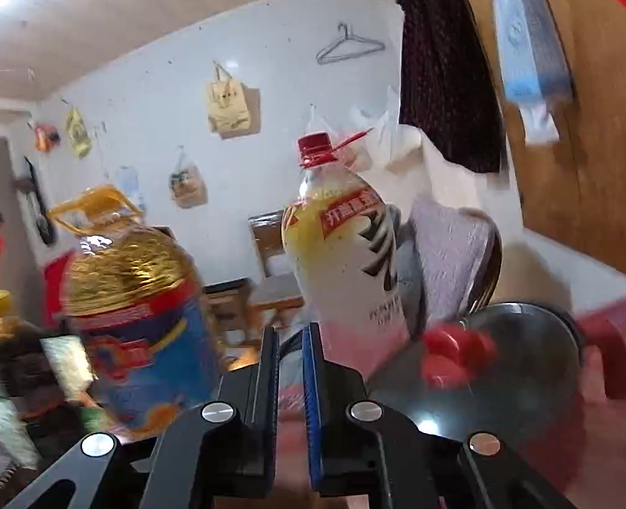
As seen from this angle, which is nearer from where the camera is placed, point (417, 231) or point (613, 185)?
point (613, 185)

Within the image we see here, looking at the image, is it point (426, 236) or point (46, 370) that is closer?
point (46, 370)

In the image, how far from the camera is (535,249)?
0.93 meters

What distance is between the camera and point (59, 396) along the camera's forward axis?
1.026 feet

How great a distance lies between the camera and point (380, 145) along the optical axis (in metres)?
2.15

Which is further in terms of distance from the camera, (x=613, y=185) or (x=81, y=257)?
(x=613, y=185)

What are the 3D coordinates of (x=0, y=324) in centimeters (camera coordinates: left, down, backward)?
(31.5, 7.5, -28.7)

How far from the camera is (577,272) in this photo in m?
0.72

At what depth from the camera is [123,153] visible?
2.35 metres

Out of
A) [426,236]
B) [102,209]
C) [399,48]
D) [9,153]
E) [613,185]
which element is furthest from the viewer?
[9,153]

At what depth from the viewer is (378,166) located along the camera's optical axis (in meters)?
2.25

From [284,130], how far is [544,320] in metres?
2.19

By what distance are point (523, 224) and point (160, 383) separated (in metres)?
1.00

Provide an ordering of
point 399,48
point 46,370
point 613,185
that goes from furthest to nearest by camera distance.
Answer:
1. point 399,48
2. point 613,185
3. point 46,370

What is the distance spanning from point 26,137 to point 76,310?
299.4cm

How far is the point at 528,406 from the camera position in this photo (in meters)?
0.18

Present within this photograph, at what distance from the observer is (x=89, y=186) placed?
2.43 meters

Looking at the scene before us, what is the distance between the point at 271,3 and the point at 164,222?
162.9 centimetres

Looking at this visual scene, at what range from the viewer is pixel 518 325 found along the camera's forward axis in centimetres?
24.5

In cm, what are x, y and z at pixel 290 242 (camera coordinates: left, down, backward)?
(2.0, -1.0, -34.4)

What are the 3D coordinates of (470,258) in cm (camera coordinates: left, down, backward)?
(-33.7, 1.0, -76.8)

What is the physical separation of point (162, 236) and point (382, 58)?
2.13 metres

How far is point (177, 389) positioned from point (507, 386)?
0.31 m
